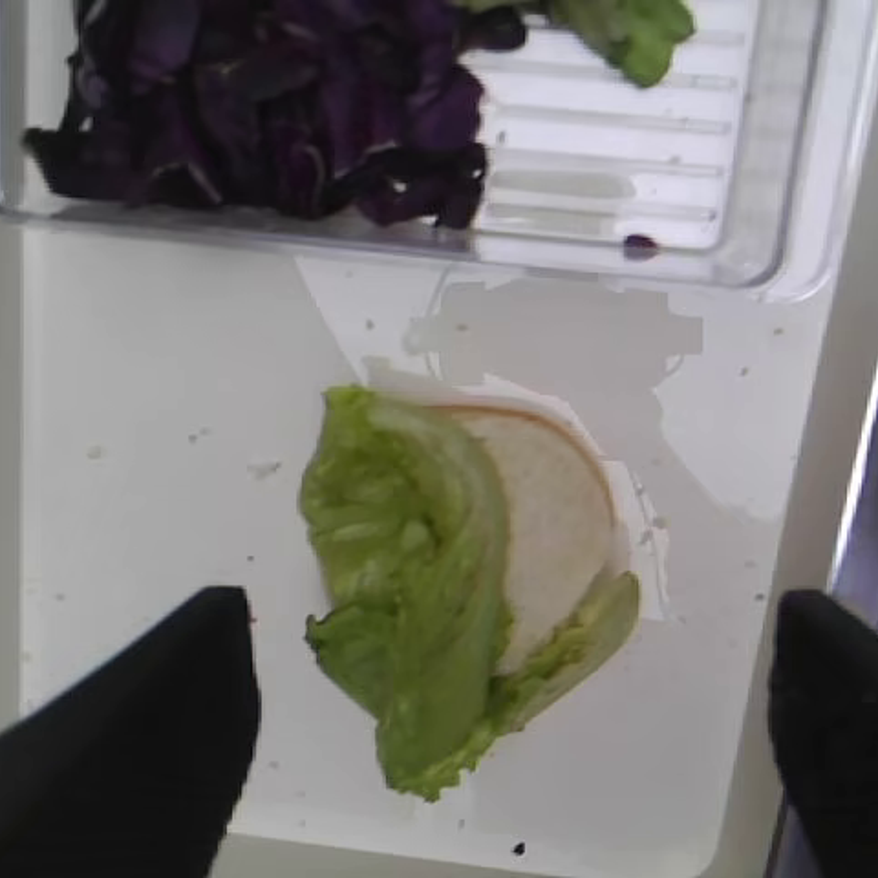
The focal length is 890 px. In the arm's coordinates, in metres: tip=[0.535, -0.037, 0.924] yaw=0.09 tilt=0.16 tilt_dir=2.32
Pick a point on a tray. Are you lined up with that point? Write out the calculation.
Tray: at (706, 163)
Going straight down, the gripper lands at: (559, 398)
Error right in the picture ≈ 0.039 m
Error up in the picture ≈ 0.066 m
Picture right, in the arm's axes = (cos(yaw), sin(yaw)) = (cos(0.09), sin(0.09)) = (0.996, 0.090)
Picture up, in the arm's axes = (-sin(yaw), cos(yaw)) = (-0.090, 0.996)
Move = error right * picture right + error up * picture up = 0.039 * (0.996, 0.090) + 0.066 * (-0.090, 0.996) = (0.033, 0.069) m
Goal = tip + move = (0.535, -0.037) + (0.033, 0.069) = (0.568, 0.032) m
Length of the move = sqrt(0.033^2 + 0.069^2) = 0.076 m
Lined up (within 0.02 m)? 0.076 >= 0.02, so no
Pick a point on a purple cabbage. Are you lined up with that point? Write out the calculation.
Purple cabbage: at (297, 108)
Going straight down, the gripper lands at: (559, 398)
Error right in the picture ≈ -0.069 m
Error up in the picture ≈ 0.079 m
Picture right, in the arm's axes = (cos(yaw), sin(yaw)) = (cos(0.09), sin(0.09)) = (0.996, 0.090)
Picture up, in the arm's axes = (-sin(yaw), cos(yaw)) = (-0.090, 0.996)
Move = error right * picture right + error up * picture up = -0.069 * (0.996, 0.090) + 0.079 * (-0.090, 0.996) = (-0.076, 0.072) m
Goal = tip + move = (0.535, -0.037) + (-0.076, 0.072) = (0.459, 0.035) m
Length of the move = sqrt((-0.076)^2 + 0.072^2) = 0.105 m
Lined up (within 0.02 m)? 0.105 >= 0.02, so no
